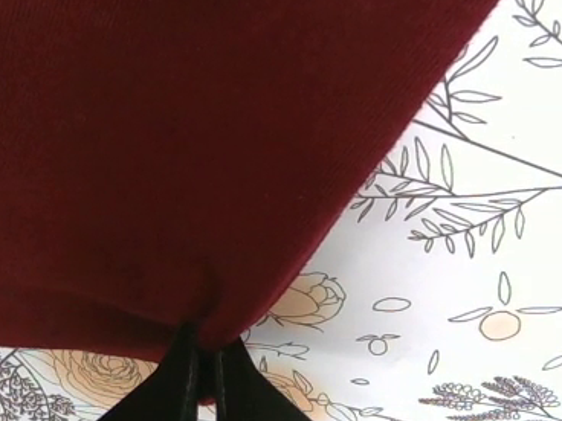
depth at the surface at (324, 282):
5.5 inches
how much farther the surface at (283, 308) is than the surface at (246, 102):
1.2 inches
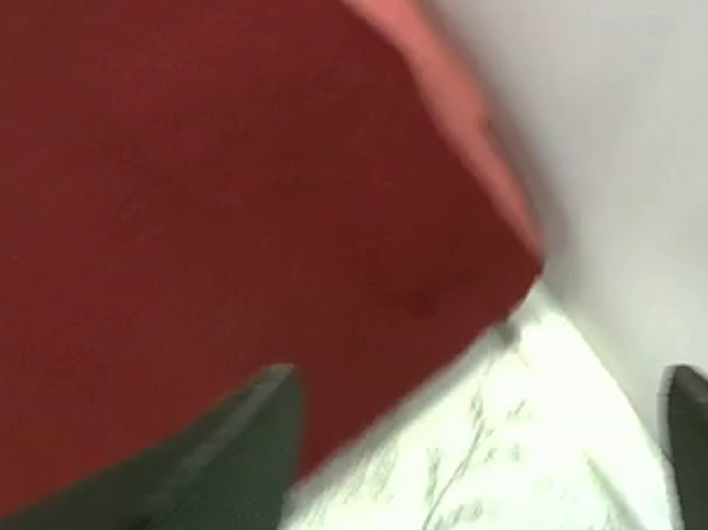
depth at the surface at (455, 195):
12.6 inches
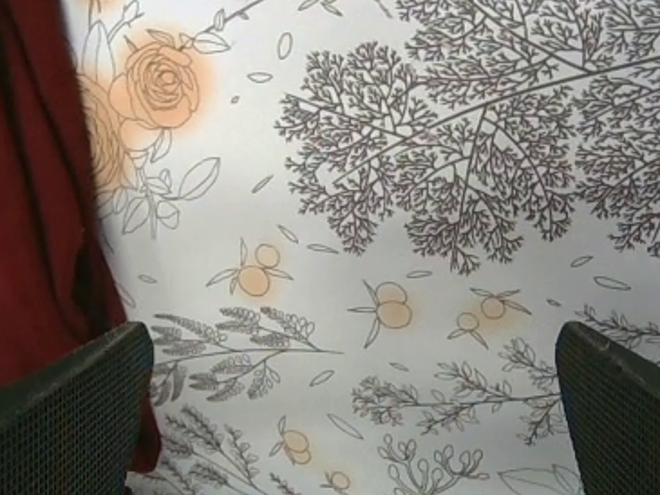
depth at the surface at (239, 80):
8.1 inches
